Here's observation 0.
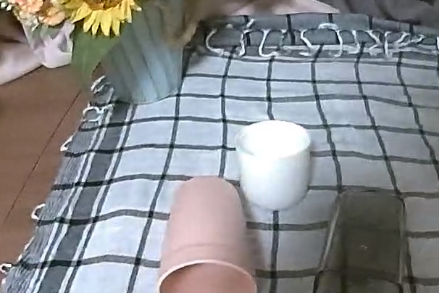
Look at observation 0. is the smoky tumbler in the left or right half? Right
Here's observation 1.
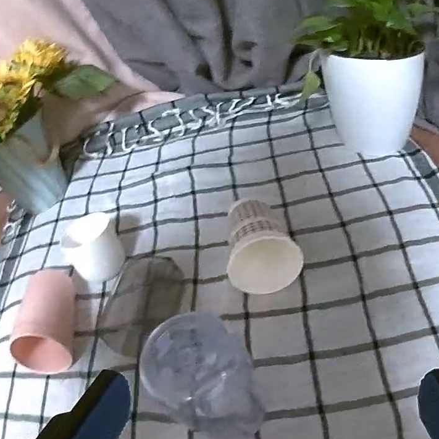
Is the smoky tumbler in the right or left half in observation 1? Left
